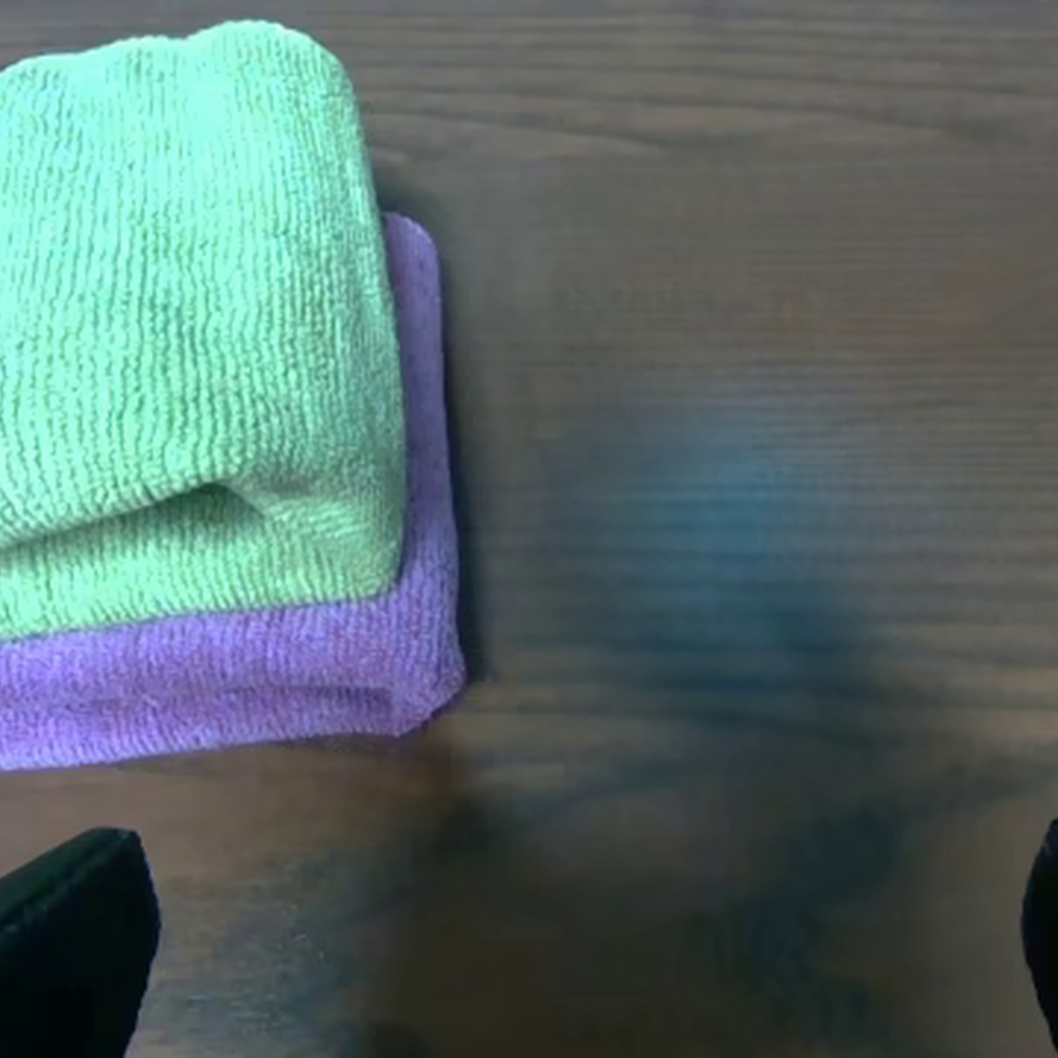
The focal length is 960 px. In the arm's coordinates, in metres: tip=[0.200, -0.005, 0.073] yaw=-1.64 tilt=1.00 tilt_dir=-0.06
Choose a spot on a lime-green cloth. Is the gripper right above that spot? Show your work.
Lime-green cloth: at (13, 362)
Where the gripper would land: (564, 972)
Error right in the image ~ -0.079 m
Error up in the image ~ 0.069 m
Image right, in the arm's axes = (cos(yaw), sin(yaw)) = (cos(-1.64), sin(-1.64)) = (-0.069, -0.998)
Image up, in the arm's axes = (-sin(yaw), cos(yaw)) = (0.998, -0.069)
Move = error right * image right + error up * image up = -0.079 * (-0.069, -0.998) + 0.069 * (0.998, -0.069) = (0.074, 0.074) m
Goal = tip + move = (0.200, -0.005) + (0.074, 0.074) = (0.274, 0.069) m
Length of the move = sqrt(0.074**2 + 0.074**2) = 0.105 m
Lined up (within 0.02 m)? 0.105 >= 0.02, so no
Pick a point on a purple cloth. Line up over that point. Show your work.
Purple cloth: at (195, 680)
Where the gripper would land: (564, 972)
Error right in the image ~ -0.066 m
Error up in the image ~ 0.044 m
Image right, in the arm's axes = (cos(yaw), sin(yaw)) = (cos(-1.64), sin(-1.64)) = (-0.069, -0.998)
Image up, in the arm's axes = (-sin(yaw), cos(yaw)) = (0.998, -0.069)
Move = error right * image right + error up * image up = -0.066 * (-0.069, -0.998) + 0.044 * (0.998, -0.069) = (0.048, 0.063) m
Goal = tip + move = (0.200, -0.005) + (0.048, 0.063) = (0.248, 0.058) m
Length of the move = sqrt(0.048**2 + 0.063**2) = 0.079 m
Lined up to begin with (within 0.02 m)? 0.079 >= 0.02, so no
